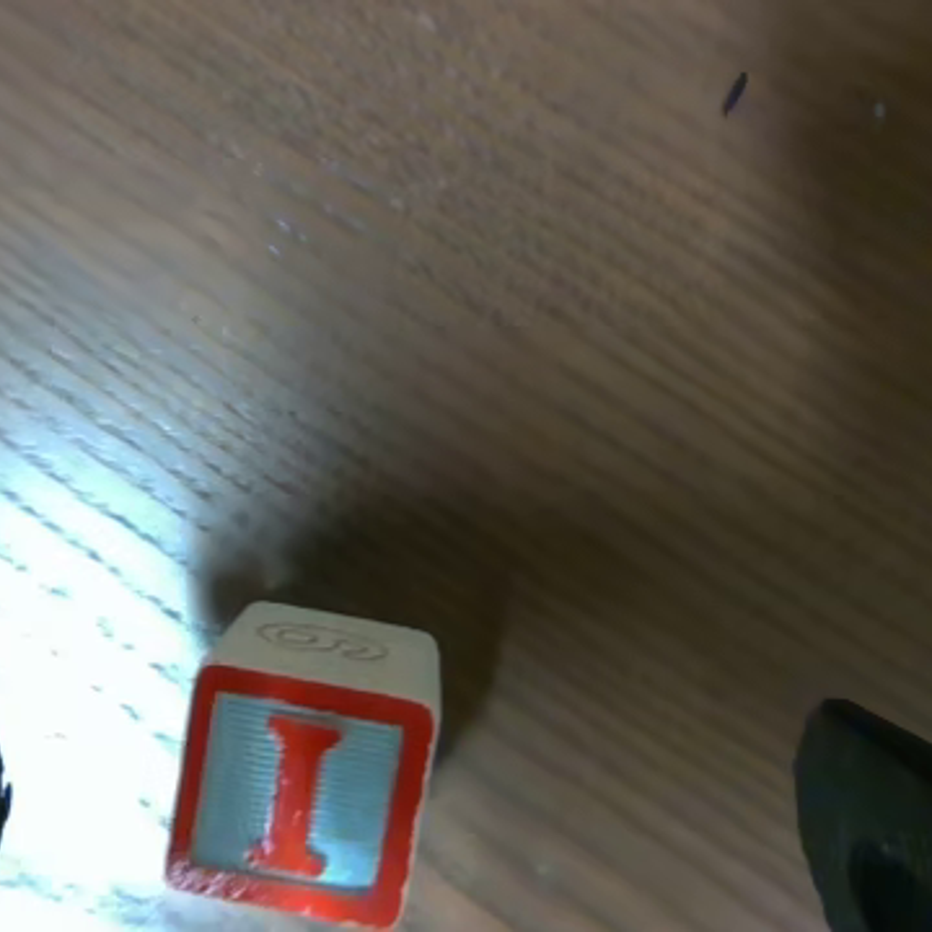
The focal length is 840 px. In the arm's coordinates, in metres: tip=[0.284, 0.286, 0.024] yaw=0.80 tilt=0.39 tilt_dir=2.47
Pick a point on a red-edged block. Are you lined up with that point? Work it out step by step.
Red-edged block: at (317, 697)
Where the gripper would land: (385, 752)
Error right in the picture ~ -0.008 m
Error up in the picture ~ 0.006 m
Picture right, in the arm's axes = (cos(yaw), sin(yaw)) = (cos(0.80), sin(0.80)) = (0.697, 0.717)
Picture up, in the arm's axes = (-sin(yaw), cos(yaw)) = (-0.717, 0.697)
Move = error right * picture right + error up * picture up = -0.008 * (0.697, 0.717) + 0.006 * (-0.717, 0.697) = (-0.010, -0.002) m
Goal = tip + move = (0.284, 0.286) + (-0.010, -0.002) = (0.274, 0.284) m
Length of the move = sqrt((-0.010)**2 + (-0.002)**2) = 0.010 m
Lined up (within 0.02 m)? 0.010 < 0.02, so yes
